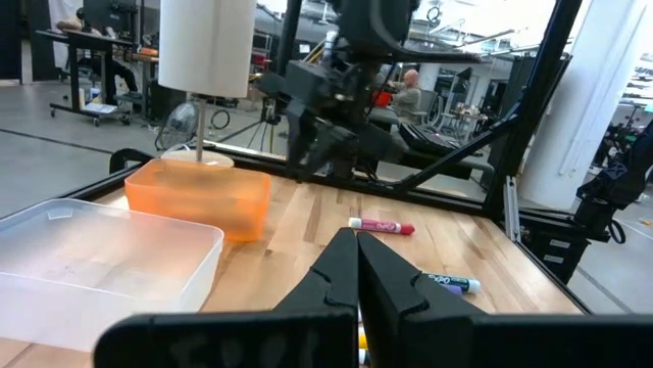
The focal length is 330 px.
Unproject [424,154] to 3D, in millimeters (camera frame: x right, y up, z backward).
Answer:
(236, 79, -816)

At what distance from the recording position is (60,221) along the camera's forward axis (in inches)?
13.36

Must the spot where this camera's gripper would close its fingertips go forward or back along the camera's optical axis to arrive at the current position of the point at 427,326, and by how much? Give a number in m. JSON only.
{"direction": "back", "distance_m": 0.057}

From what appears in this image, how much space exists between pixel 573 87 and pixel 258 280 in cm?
365.1

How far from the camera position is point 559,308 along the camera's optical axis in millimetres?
415

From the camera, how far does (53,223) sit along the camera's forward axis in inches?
13.22

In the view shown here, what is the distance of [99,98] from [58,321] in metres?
3.824

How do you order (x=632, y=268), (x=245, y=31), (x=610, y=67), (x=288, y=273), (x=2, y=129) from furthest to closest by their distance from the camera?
1. (x=610, y=67)
2. (x=2, y=129)
3. (x=632, y=268)
4. (x=245, y=31)
5. (x=288, y=273)

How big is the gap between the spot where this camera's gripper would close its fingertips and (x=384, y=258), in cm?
2.6

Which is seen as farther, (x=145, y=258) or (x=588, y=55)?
(x=588, y=55)

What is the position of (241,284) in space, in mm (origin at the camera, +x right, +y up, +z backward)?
(-94, -104, -353)

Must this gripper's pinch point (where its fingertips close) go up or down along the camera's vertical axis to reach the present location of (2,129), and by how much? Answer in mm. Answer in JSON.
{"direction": "up", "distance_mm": 443}

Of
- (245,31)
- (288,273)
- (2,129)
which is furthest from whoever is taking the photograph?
(2,129)

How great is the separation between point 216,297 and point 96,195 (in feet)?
0.956

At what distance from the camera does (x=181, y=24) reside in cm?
50.2

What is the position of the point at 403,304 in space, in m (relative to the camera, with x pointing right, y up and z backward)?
(0.014, -0.022, -0.063)

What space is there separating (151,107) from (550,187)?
401.6 centimetres

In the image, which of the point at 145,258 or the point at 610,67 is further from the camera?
the point at 610,67

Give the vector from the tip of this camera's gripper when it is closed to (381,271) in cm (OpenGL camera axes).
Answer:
(0.2, -0.1, 3.2)

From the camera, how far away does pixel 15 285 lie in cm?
23.8

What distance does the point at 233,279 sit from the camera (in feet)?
1.180

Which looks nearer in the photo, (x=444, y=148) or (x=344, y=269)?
(x=344, y=269)

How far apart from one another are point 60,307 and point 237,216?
206mm

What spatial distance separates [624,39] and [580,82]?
1.343 ft

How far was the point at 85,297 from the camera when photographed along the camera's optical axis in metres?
0.237

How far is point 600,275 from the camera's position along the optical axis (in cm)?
200.4

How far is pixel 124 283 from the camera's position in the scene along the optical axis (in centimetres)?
30.8
